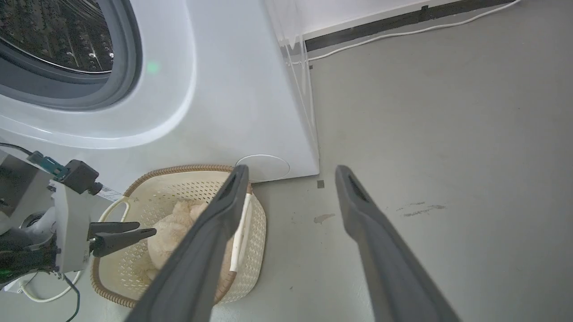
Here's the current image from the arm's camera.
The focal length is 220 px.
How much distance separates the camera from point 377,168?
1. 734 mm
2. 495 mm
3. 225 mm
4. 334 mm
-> 2. 495 mm
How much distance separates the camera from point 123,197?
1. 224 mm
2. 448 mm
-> 2. 448 mm
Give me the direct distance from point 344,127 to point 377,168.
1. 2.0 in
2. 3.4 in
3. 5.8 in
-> 3. 5.8 in
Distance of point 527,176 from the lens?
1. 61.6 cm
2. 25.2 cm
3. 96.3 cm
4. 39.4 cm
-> 4. 39.4 cm
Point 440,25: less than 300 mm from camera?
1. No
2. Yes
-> 1. No
